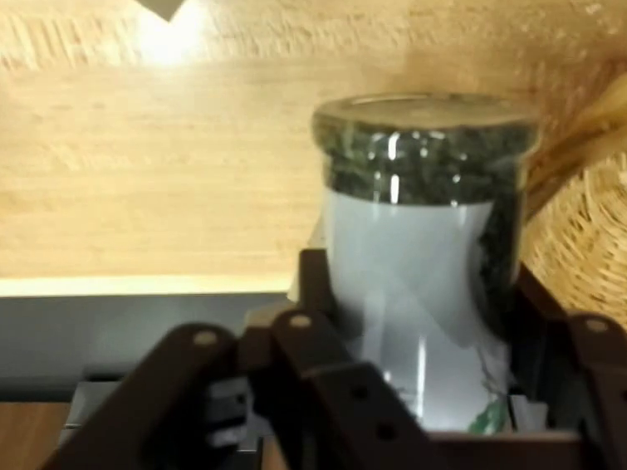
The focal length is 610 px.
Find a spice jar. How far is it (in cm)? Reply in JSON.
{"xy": [423, 173], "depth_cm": 12.1}
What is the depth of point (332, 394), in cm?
9.4
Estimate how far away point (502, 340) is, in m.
0.140
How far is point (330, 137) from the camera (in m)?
0.133
